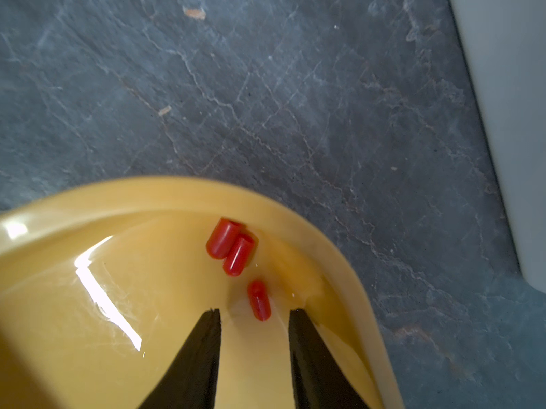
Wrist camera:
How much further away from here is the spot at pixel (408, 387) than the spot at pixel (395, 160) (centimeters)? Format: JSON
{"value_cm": 3.5}

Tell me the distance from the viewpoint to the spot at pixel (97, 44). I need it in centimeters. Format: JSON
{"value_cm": 8.2}

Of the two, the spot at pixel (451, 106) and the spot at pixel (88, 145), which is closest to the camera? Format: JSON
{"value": "spot at pixel (88, 145)"}

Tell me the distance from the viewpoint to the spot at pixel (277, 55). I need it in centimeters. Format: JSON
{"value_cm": 10.3}

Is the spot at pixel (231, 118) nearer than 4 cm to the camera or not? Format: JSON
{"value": false}

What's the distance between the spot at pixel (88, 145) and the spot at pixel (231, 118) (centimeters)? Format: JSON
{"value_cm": 6.0}

